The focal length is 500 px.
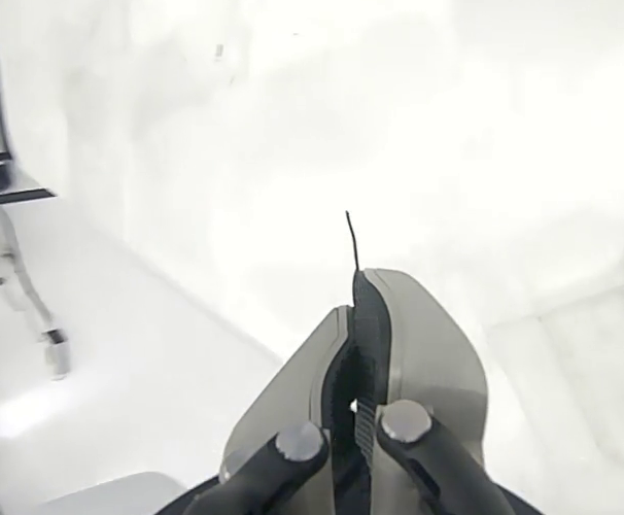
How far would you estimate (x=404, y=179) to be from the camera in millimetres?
268

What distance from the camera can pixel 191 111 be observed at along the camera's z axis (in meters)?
0.389

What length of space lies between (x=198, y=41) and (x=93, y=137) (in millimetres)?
200

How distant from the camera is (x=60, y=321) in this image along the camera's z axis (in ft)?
8.168

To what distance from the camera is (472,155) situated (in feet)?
0.778

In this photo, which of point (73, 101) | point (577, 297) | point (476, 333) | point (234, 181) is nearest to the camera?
point (577, 297)

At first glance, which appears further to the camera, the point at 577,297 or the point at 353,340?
the point at 577,297

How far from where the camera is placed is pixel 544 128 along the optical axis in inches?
8.31

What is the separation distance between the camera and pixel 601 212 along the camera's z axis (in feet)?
0.659

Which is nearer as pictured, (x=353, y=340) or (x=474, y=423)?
(x=474, y=423)

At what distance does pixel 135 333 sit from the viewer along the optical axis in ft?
6.517

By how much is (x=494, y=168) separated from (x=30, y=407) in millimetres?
3539

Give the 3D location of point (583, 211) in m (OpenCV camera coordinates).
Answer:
(0.121, -0.020, 0.206)

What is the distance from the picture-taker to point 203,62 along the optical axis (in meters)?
0.365

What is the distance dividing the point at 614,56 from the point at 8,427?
4.174 m

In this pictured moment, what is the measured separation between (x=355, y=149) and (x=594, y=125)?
126 millimetres

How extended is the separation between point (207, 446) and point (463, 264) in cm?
173.2

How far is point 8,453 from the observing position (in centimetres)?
358.6

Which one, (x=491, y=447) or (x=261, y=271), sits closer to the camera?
(x=491, y=447)

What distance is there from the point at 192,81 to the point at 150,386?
1.811 metres

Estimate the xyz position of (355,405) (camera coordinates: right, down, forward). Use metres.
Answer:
(0.012, 0.032, 0.105)

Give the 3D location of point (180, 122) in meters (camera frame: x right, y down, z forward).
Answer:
(-0.095, -0.107, 0.401)

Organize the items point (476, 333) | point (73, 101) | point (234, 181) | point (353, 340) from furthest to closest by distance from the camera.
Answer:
point (73, 101) → point (234, 181) → point (476, 333) → point (353, 340)
